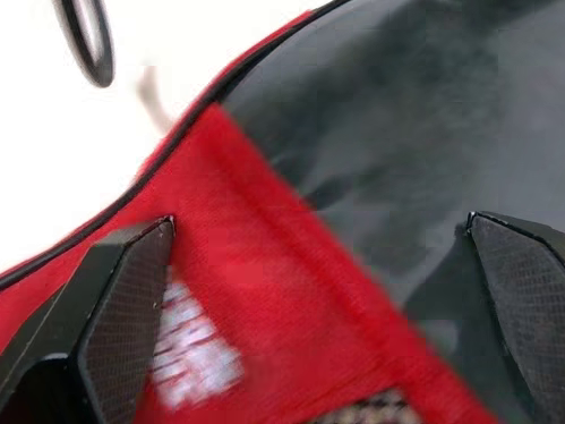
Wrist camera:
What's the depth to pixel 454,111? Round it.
5 in

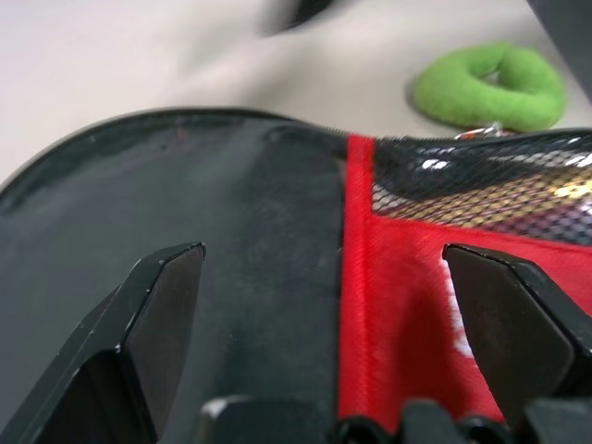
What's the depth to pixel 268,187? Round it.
6 in

